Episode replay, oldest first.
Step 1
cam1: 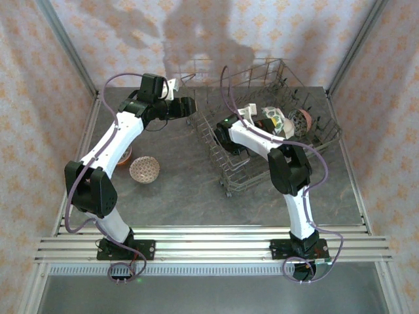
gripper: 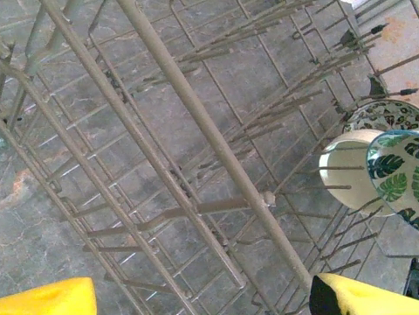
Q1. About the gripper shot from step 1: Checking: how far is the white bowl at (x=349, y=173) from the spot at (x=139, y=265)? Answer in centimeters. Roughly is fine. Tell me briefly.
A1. roughly 30 cm

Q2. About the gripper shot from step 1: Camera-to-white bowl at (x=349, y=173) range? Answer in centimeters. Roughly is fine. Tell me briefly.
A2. 46 cm, roughly.

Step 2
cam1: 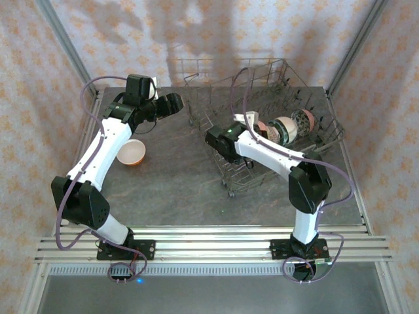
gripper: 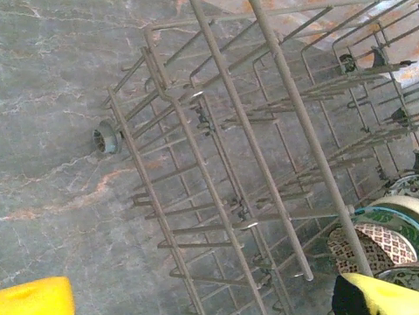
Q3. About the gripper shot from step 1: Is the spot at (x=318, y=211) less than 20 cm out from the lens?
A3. No

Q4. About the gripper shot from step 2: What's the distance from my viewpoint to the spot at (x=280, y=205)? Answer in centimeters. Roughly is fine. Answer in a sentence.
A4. The depth is 19 cm.

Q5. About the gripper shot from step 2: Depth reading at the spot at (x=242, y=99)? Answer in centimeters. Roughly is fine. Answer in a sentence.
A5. It's about 49 cm away.

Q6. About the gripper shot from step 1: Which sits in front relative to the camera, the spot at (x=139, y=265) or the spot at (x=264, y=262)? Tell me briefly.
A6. The spot at (x=139, y=265), I think.

